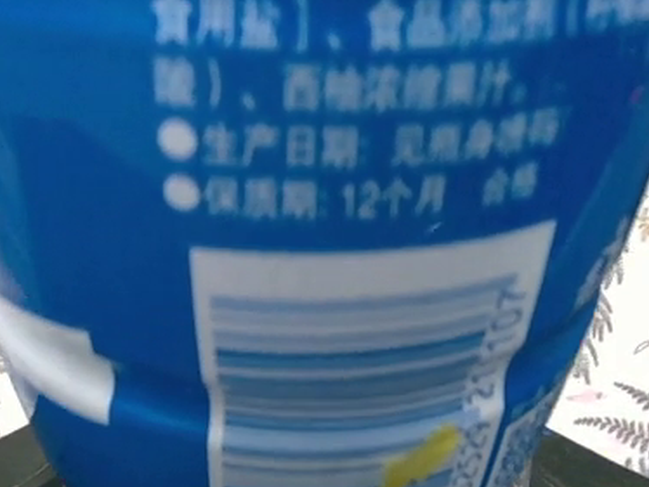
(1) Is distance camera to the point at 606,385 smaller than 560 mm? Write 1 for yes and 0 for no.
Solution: 1
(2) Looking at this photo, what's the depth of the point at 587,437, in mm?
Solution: Looks like 288 mm.
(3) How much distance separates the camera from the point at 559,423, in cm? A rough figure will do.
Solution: The camera is 29 cm from the point at 559,423.
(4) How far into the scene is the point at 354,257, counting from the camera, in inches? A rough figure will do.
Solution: Somewhere near 2 in.
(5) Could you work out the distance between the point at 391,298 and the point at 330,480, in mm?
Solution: The distance is about 20 mm.
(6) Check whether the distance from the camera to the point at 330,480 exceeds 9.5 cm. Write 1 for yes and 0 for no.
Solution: 0
